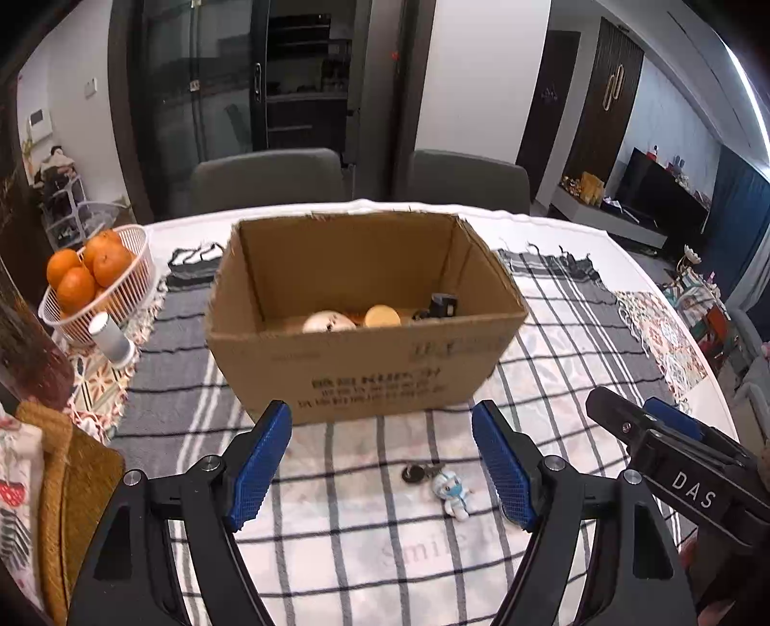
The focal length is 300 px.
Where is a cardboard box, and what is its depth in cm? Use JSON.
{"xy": [284, 270], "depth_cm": 30.5}
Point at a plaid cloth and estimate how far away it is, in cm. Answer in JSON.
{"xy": [346, 544], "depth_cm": 21.1}
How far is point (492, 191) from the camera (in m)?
0.695
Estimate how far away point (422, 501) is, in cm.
24.4
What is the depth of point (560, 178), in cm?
218.7
